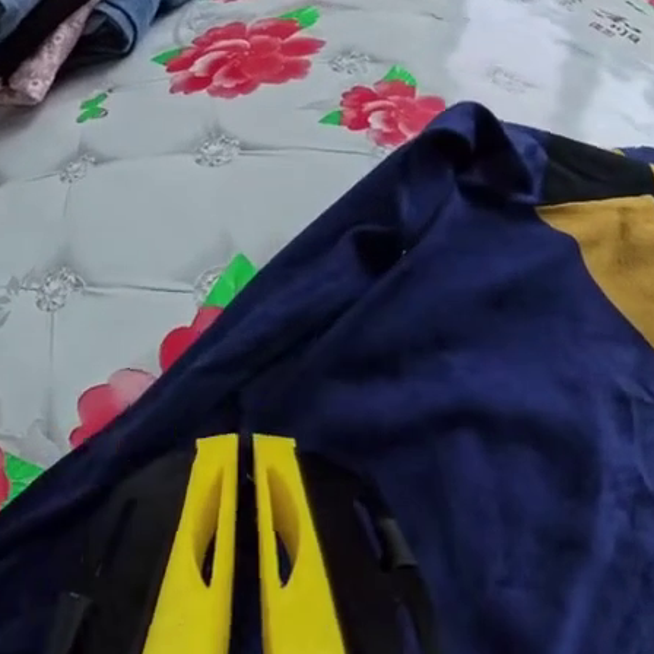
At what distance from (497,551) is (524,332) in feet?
0.293

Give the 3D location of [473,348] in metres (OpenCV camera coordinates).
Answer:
(0.060, 0.006, 0.169)

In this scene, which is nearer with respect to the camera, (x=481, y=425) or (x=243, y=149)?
(x=481, y=425)

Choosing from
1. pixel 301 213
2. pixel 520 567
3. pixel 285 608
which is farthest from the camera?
pixel 301 213

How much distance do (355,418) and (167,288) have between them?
4.83 inches

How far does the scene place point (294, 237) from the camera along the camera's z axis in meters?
0.219

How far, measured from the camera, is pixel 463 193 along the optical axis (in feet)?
0.608

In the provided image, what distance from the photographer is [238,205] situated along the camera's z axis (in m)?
0.234

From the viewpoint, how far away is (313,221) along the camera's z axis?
0.224 m

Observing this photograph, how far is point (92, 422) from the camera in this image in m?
0.179

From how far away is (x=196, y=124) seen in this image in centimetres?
27.5

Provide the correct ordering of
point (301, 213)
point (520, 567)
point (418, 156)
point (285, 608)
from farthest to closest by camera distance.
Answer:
1. point (301, 213)
2. point (418, 156)
3. point (520, 567)
4. point (285, 608)

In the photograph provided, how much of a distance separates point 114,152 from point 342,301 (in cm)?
22.0

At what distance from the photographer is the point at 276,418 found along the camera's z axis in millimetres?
163

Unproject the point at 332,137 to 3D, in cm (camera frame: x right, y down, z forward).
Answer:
(0.7, -11.8, 25.4)

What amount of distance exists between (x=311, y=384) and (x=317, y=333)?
0.023 meters

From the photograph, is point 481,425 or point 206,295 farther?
point 206,295

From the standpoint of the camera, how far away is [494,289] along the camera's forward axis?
175mm

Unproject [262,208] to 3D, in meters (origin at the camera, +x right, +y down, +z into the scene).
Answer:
(-0.034, -0.067, 0.231)

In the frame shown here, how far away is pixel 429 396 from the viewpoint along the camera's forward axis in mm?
159

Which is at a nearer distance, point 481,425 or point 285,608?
point 285,608

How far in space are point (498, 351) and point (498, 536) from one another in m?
0.073

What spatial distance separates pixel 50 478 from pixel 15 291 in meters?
0.140
